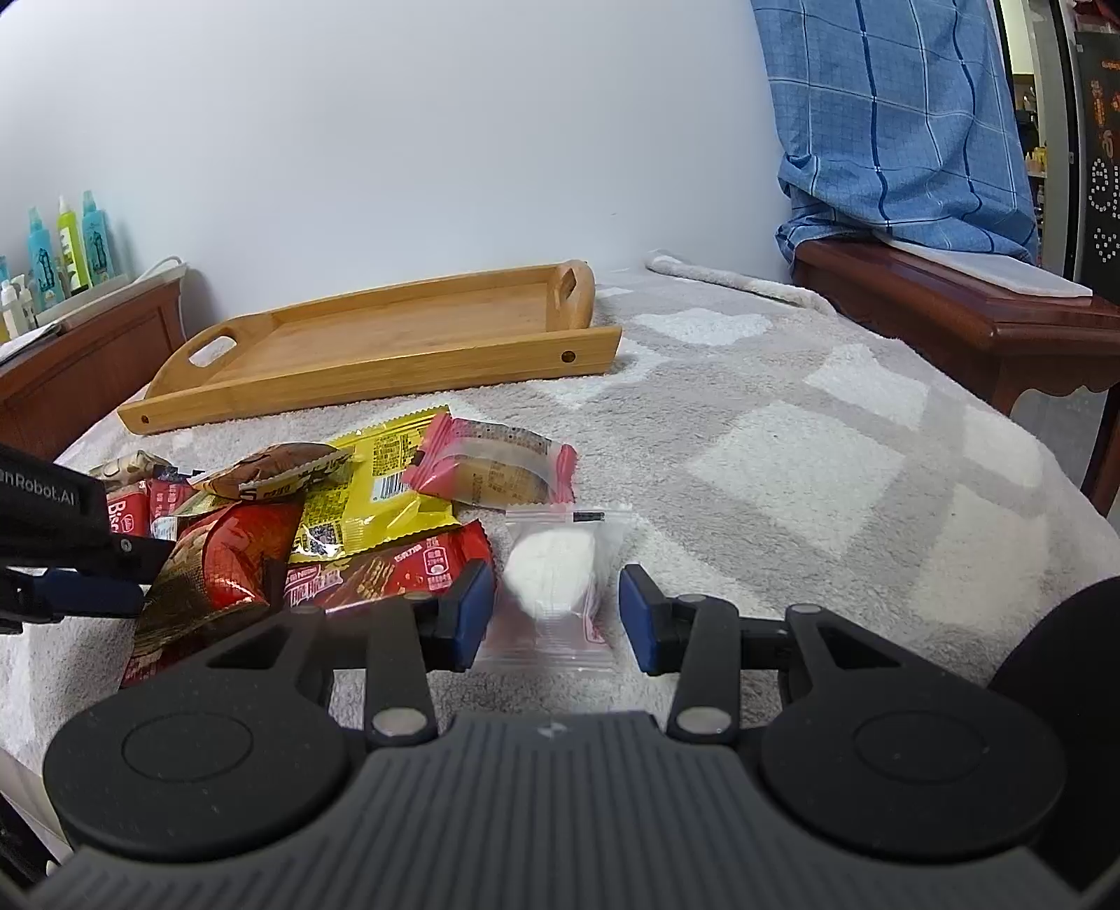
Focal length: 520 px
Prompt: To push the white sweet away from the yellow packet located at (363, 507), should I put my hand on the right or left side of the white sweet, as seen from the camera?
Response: Left.

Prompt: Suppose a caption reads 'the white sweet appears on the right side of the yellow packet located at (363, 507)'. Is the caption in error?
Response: No.

